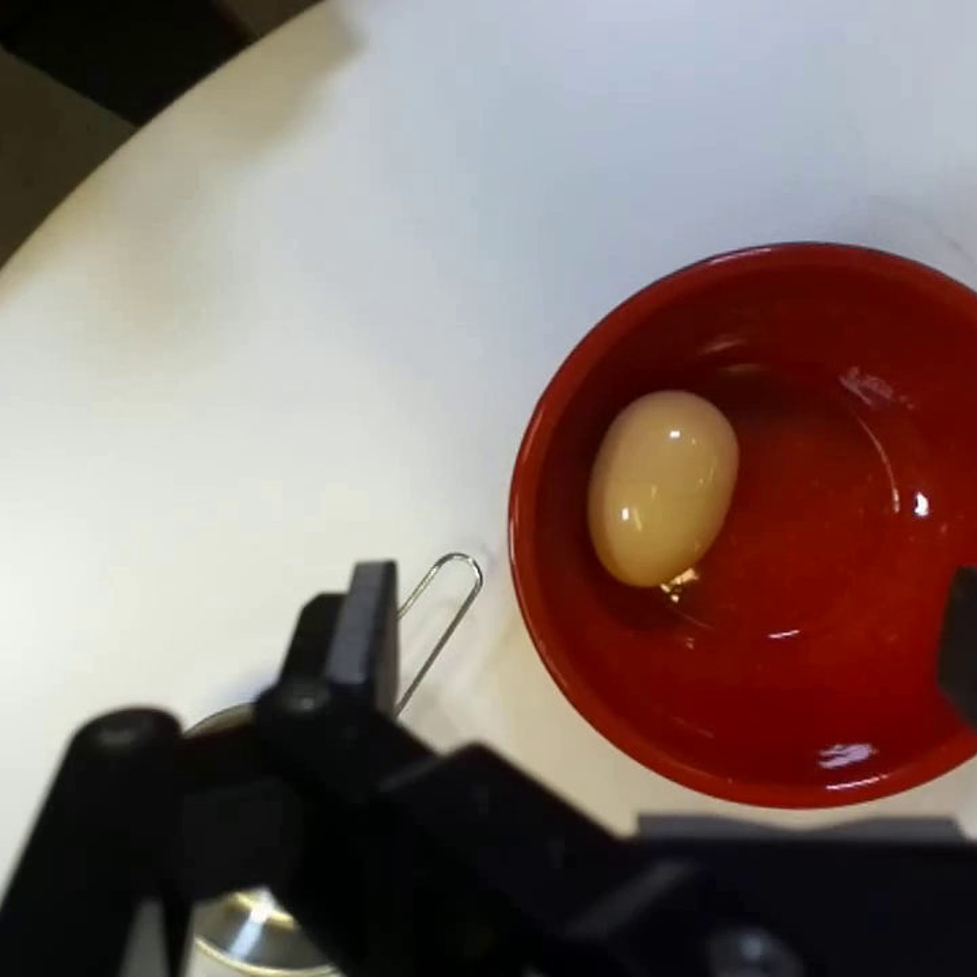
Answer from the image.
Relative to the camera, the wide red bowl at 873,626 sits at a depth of 0.336 m.
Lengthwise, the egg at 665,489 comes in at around 0.067 m.
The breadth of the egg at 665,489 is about 0.048 m.
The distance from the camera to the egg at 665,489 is 0.321 m.
